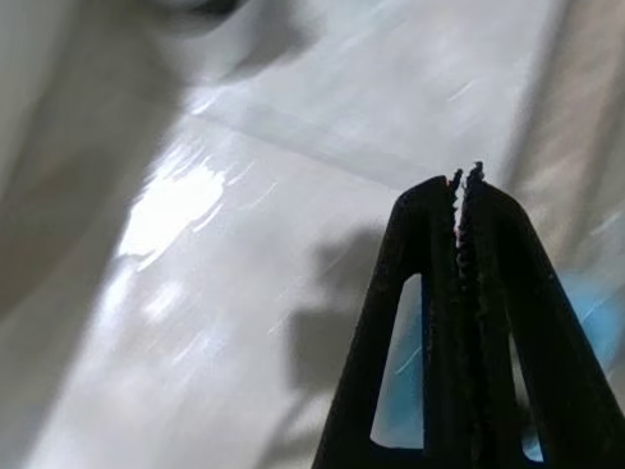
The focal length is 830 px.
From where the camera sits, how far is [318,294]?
22.61 inches

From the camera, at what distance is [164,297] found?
22.27 inches

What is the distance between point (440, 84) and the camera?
0.587 m

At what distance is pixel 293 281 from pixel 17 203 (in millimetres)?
189

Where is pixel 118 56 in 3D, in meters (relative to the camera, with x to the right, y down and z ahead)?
(-0.129, -0.119, 0.567)

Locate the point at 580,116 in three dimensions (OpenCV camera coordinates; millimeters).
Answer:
(184, -81, 553)

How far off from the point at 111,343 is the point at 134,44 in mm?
201

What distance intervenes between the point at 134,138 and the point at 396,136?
0.179 m

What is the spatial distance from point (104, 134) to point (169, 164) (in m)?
0.047

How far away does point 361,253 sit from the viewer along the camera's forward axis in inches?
22.75

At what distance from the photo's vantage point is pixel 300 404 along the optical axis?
0.570 meters

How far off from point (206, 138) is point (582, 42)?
267 mm

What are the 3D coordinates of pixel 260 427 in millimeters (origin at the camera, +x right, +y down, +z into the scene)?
(-35, 132, 568)

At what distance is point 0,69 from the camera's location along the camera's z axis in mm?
515

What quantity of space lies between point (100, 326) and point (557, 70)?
1.185 ft

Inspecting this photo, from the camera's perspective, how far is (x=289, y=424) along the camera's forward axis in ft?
1.868

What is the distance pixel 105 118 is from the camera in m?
0.566

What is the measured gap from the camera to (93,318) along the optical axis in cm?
56.2
